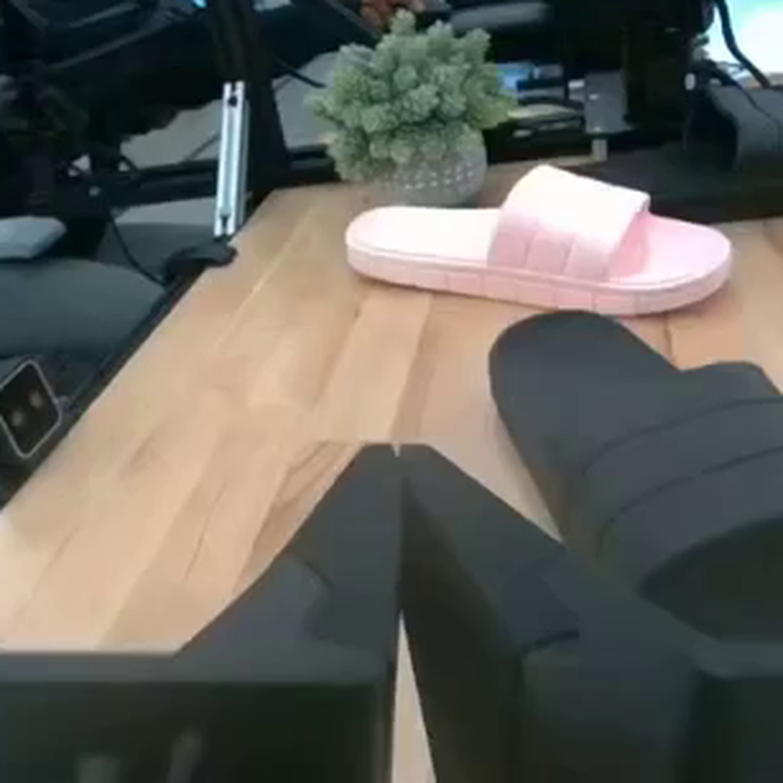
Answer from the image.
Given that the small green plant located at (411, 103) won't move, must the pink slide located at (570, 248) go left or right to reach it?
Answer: left
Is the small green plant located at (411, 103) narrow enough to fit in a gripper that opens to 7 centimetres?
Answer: no
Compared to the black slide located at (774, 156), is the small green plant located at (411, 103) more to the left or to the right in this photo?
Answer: left
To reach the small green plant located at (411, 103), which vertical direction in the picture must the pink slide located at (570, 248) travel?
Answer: up
